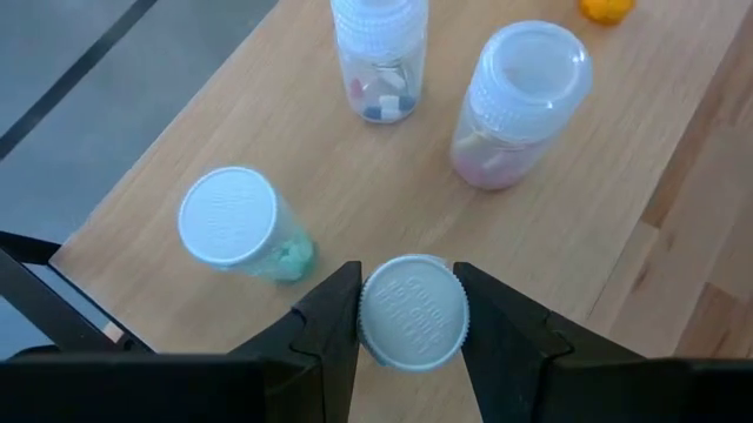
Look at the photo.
**Quick check: how far is the white-capped bottle near 411,311 from the green bottle near 241,229? Don't use digits.**
Five centimetres.

**4.9 centimetres: is the white-capped bottle near 411,311 wider than that?**
No.

